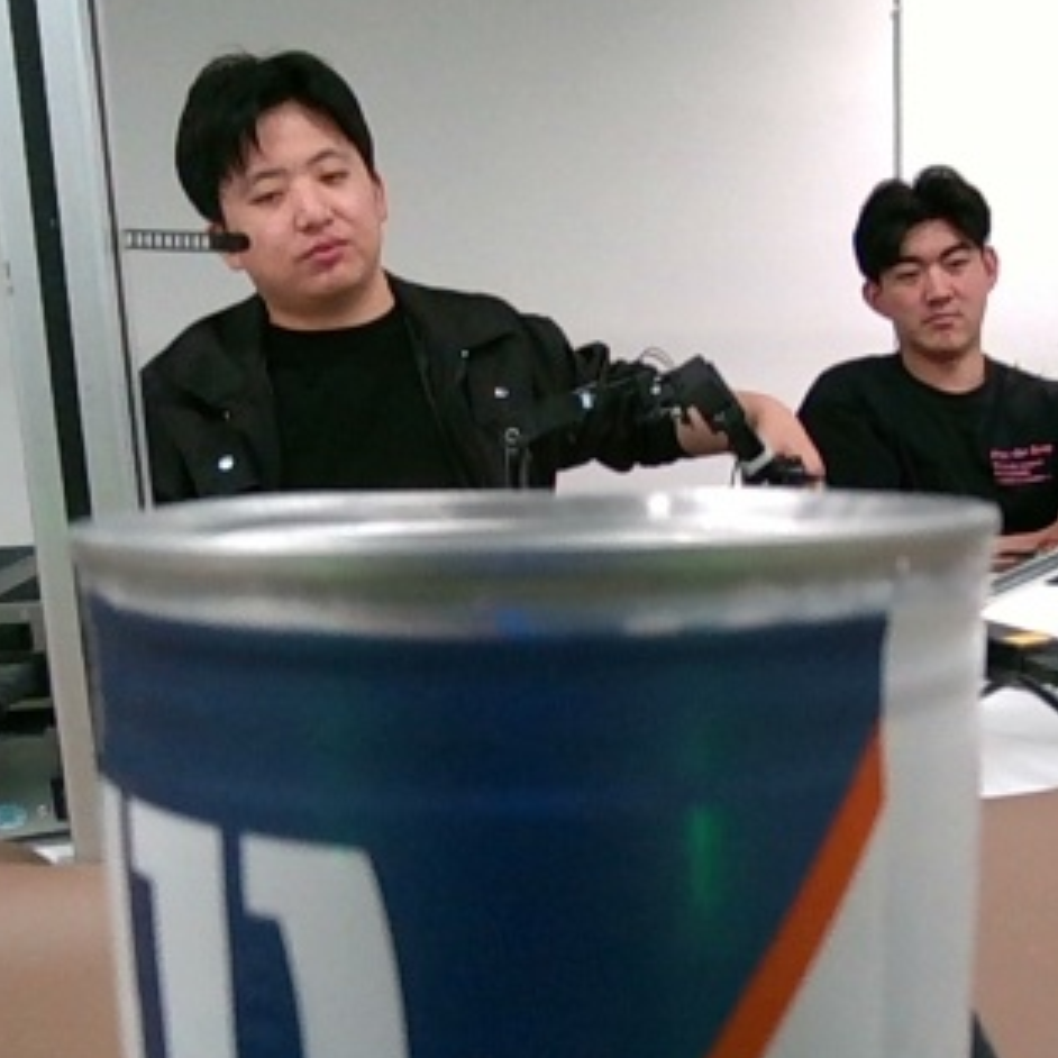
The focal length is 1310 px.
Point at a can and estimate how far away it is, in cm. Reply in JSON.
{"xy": [540, 827], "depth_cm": 8.6}
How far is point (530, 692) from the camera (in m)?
0.084
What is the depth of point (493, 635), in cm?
8.3
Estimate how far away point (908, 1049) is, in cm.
10.5
